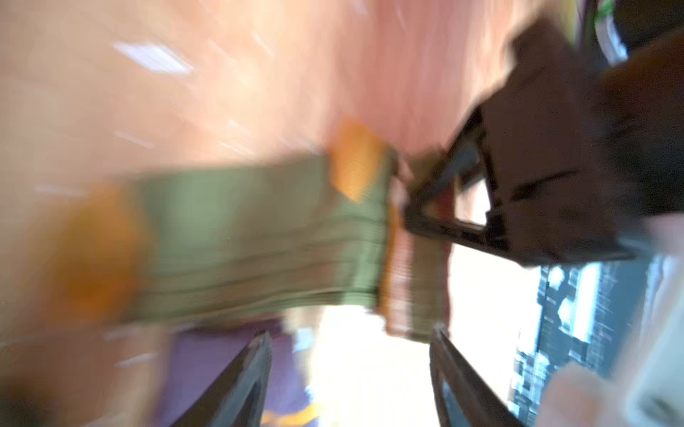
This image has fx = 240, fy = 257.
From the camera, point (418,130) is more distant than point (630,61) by 11.1 cm.
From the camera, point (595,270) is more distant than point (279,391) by 6.4 cm.
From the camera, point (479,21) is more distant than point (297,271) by 3.3 cm.
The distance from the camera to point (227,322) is 15.0 cm.
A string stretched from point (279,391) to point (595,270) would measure 25.9 cm.
